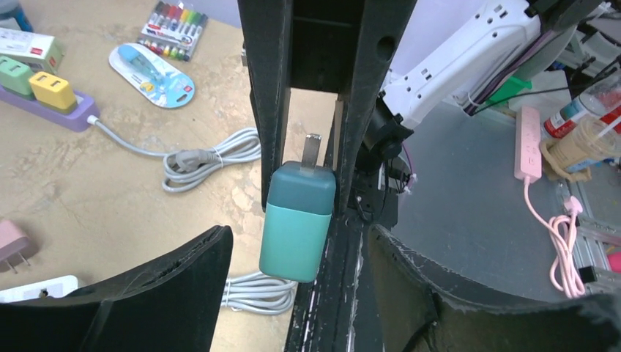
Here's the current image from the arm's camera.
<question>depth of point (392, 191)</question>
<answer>22.2 inches</answer>
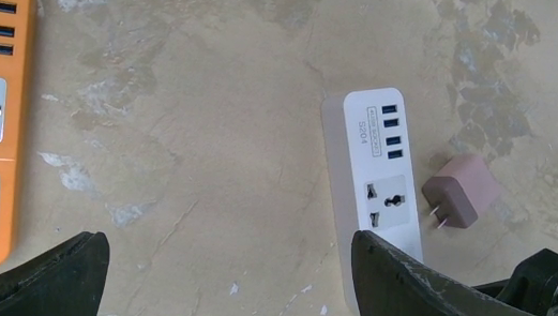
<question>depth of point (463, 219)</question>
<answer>13.9 inches</answer>
